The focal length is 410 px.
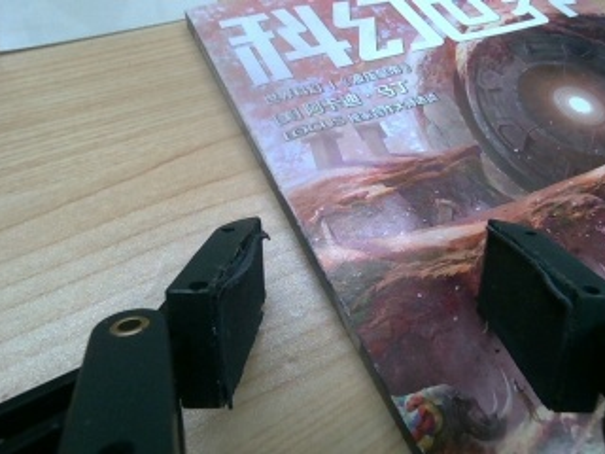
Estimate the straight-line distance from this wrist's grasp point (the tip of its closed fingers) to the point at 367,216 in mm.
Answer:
14

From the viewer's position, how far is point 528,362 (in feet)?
0.246

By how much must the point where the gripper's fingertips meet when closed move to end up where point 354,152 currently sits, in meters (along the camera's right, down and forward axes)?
(-0.001, -0.032, 0.022)

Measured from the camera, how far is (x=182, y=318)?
0.066m

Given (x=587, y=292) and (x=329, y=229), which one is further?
(x=329, y=229)

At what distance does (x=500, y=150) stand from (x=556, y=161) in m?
0.020

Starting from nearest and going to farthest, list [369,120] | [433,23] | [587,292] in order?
[587,292]
[369,120]
[433,23]

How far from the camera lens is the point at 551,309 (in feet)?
0.223

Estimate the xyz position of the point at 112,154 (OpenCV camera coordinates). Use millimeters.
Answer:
(-58, -22, 131)

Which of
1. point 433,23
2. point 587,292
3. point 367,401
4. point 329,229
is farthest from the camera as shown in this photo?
point 433,23

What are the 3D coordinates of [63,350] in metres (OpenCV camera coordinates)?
(-0.055, 0.029, 0.098)

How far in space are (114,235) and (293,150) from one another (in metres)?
0.058

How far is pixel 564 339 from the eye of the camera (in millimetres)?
65

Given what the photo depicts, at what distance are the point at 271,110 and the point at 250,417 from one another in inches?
3.79

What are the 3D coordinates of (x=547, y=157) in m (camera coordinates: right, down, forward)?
(0.084, -0.024, 0.135)

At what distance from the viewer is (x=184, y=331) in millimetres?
67

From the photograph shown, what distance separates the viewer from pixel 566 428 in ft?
0.269

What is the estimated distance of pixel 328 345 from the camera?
10.3cm

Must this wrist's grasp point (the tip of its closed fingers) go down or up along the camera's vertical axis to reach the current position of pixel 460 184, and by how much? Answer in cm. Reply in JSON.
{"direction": "up", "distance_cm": 2.1}

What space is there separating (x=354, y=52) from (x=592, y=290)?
5.00 inches

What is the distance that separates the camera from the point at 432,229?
0.393 feet

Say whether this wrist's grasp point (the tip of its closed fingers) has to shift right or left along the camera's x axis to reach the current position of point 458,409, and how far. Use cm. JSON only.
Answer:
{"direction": "right", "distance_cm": 1.8}

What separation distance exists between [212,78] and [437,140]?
0.277 ft

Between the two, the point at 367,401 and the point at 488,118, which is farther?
the point at 488,118

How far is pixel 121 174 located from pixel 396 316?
0.090 meters

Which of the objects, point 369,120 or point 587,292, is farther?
point 369,120

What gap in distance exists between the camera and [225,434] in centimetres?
9.1
